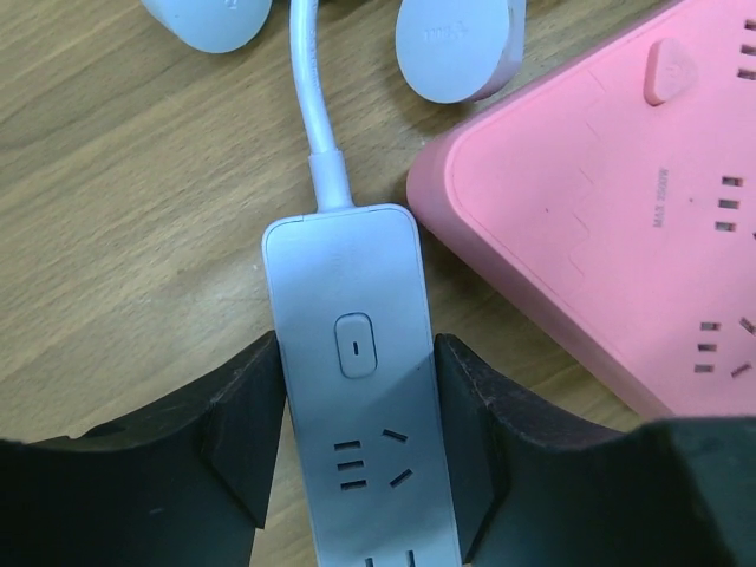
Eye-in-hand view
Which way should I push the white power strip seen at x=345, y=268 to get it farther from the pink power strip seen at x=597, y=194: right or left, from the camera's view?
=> Left
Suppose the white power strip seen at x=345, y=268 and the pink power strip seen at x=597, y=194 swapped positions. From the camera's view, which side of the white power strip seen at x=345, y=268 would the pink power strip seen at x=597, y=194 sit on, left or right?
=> Left
